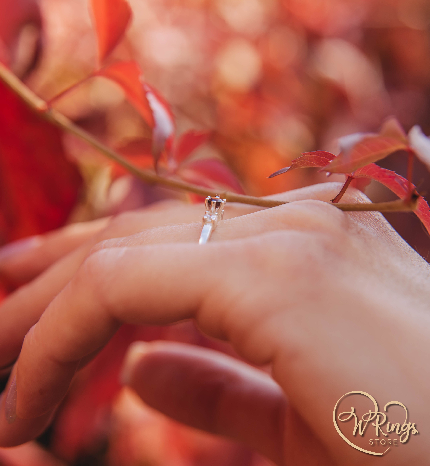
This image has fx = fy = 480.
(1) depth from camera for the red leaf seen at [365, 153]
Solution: 5.4 inches
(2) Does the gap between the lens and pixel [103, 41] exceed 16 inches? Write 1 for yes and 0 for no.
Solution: 0
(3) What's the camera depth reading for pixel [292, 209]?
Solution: 6.0 inches
